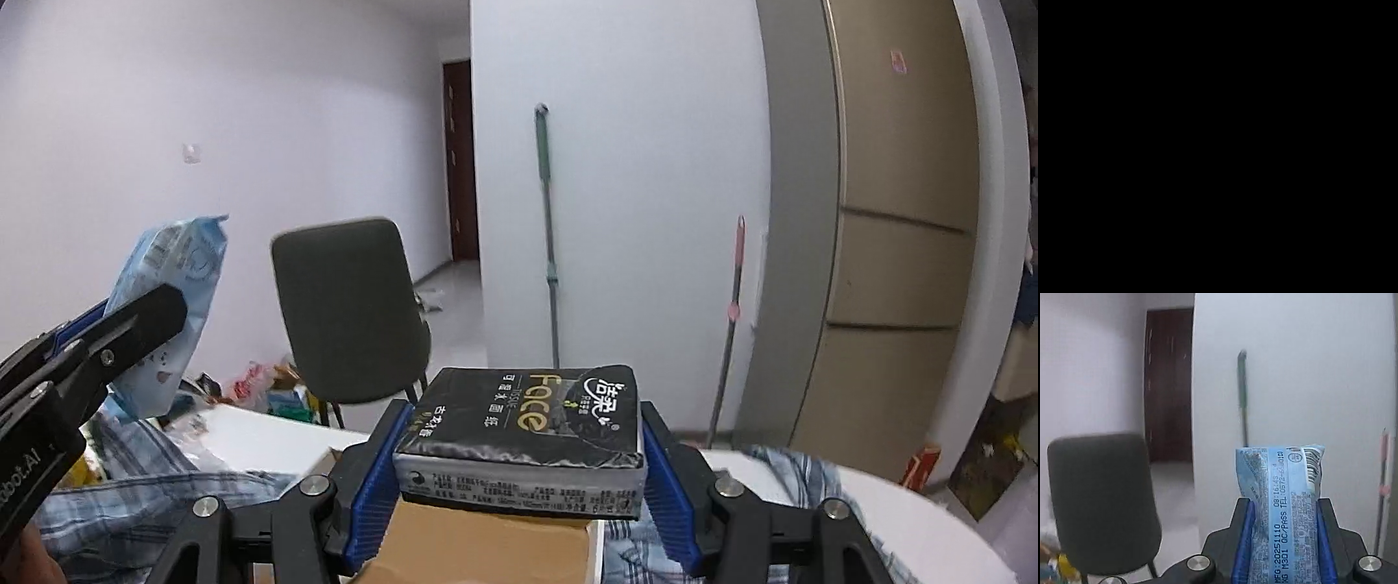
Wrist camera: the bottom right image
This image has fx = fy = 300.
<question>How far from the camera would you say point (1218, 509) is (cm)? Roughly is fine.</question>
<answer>141 centimetres</answer>
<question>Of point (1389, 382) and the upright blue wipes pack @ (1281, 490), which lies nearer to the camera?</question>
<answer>the upright blue wipes pack @ (1281, 490)</answer>
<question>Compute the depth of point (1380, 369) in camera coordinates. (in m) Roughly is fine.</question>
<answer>1.21 metres</answer>
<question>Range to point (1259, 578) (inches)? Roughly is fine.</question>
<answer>4 inches</answer>
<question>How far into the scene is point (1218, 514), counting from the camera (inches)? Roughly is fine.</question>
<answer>56 inches</answer>
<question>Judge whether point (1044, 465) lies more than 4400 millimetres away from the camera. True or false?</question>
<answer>false</answer>
